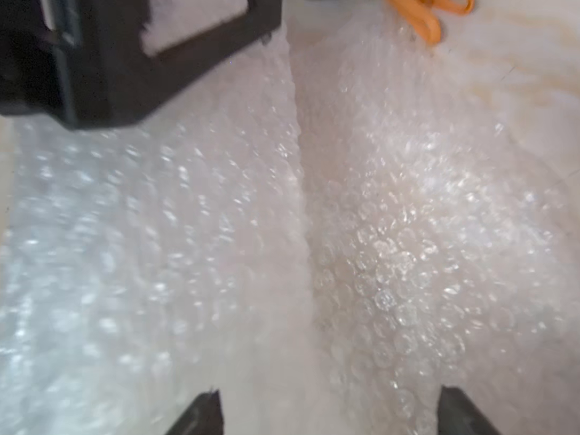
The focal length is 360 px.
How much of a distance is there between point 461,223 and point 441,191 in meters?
0.02

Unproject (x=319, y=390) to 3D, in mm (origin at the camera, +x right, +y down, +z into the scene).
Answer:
(14, 71, 156)

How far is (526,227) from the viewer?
156 millimetres

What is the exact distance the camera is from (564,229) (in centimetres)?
15.1

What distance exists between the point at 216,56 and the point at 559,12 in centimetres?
20.1

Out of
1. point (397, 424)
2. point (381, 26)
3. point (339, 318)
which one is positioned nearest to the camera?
point (397, 424)

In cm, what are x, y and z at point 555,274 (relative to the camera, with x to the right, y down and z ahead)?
(11.6, 2.3, 14.5)

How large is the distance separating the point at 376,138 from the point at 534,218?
87mm

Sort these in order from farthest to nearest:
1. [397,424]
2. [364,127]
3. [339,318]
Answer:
[364,127]
[339,318]
[397,424]

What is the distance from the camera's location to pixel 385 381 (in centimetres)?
15.0

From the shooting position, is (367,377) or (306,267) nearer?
(367,377)

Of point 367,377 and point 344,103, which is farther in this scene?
point 344,103

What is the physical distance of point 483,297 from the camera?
0.494 ft

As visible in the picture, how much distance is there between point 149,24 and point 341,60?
0.478 feet

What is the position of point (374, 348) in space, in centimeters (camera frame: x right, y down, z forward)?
(3.8, 5.4, 15.6)

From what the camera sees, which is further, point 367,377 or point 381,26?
point 381,26

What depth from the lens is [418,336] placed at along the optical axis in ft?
0.50

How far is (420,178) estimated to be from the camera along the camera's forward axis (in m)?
0.18

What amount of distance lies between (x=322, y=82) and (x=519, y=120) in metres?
0.11

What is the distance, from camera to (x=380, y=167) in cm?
18.8

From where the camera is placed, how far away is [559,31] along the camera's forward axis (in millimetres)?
188

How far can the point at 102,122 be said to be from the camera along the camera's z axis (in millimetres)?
101

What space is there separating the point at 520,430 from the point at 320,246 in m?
0.11
